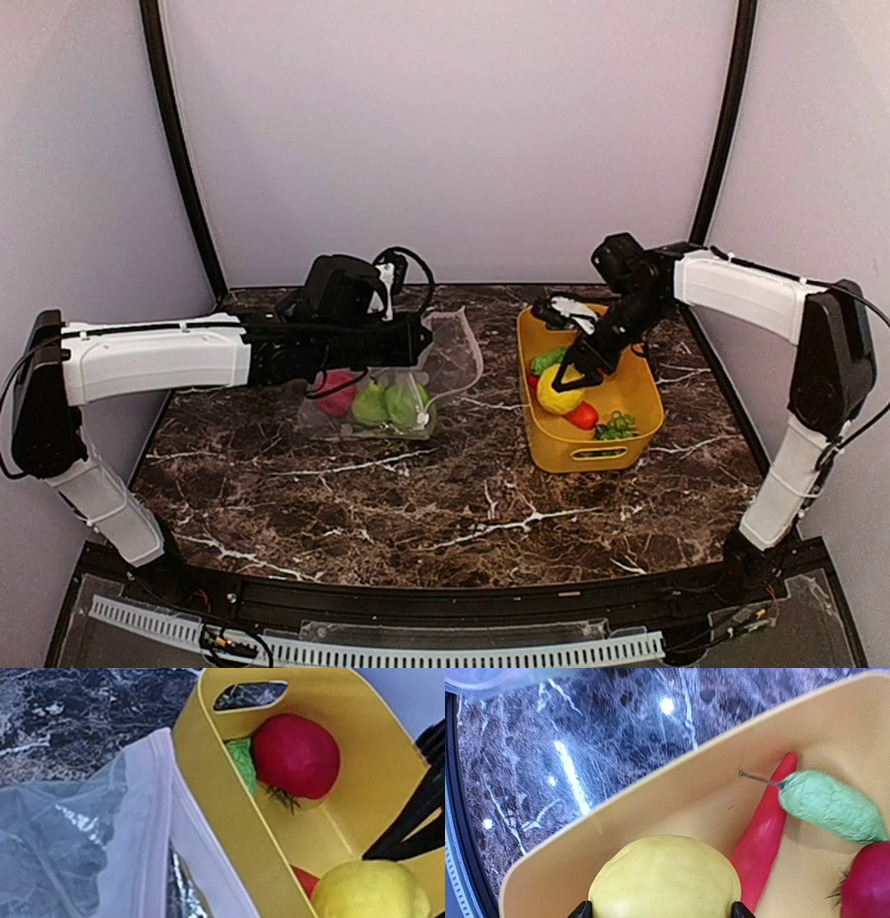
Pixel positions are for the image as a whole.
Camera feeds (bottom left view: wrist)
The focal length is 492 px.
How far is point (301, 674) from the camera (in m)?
0.393
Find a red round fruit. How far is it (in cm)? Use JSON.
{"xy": [295, 755], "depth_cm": 40.0}
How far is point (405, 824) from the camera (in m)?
0.262
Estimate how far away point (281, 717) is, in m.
0.421
